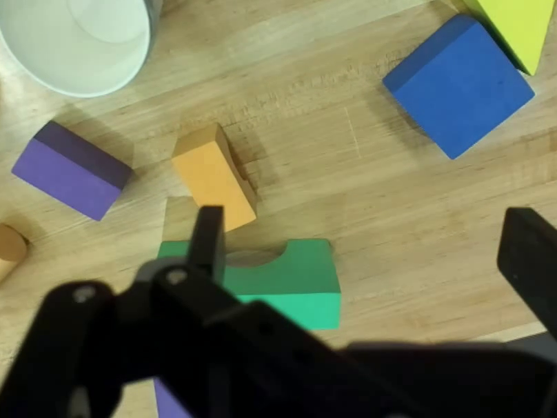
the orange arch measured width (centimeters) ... 4.5
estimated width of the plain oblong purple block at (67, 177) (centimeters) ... 5.0
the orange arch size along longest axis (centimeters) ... 8.3
